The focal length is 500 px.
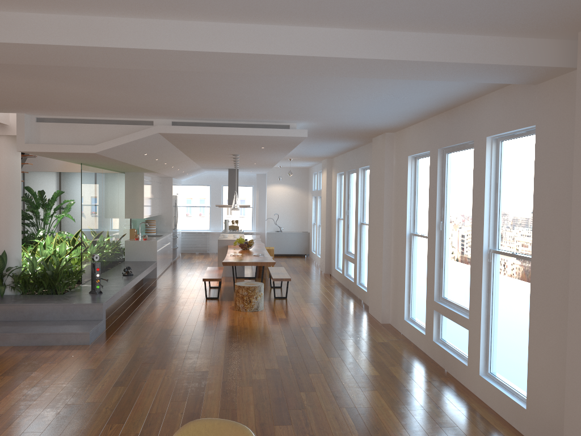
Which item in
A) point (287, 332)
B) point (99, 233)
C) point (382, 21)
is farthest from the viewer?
point (99, 233)

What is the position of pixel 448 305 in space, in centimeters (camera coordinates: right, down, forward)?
(167, 92, 532)

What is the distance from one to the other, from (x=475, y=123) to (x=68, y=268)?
19.9ft

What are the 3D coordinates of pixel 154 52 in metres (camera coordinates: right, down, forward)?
(-0.82, -0.99, 3.01)

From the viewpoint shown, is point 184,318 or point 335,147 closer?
point 184,318

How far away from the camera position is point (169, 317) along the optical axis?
289 inches

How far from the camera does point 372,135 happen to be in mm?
7383

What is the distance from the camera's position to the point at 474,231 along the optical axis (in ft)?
15.2

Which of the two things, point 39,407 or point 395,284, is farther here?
point 395,284

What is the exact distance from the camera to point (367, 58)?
3.08 m

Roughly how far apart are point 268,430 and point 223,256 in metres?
7.52

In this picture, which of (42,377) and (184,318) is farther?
(184,318)

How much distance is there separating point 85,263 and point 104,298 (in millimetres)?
1496

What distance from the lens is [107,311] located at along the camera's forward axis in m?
7.65

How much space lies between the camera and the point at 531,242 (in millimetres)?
3734

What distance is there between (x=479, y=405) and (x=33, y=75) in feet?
15.1

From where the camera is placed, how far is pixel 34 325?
6.21 m

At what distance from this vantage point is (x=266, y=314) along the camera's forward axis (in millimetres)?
7654

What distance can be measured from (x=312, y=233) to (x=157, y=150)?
802 cm

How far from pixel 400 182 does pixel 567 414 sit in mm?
4031

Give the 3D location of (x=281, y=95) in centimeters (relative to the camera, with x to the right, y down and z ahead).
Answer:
(-9, -112, 461)

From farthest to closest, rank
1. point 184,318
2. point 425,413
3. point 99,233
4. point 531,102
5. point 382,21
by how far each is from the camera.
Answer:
point 99,233 → point 184,318 → point 425,413 → point 531,102 → point 382,21

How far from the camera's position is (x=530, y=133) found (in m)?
3.93
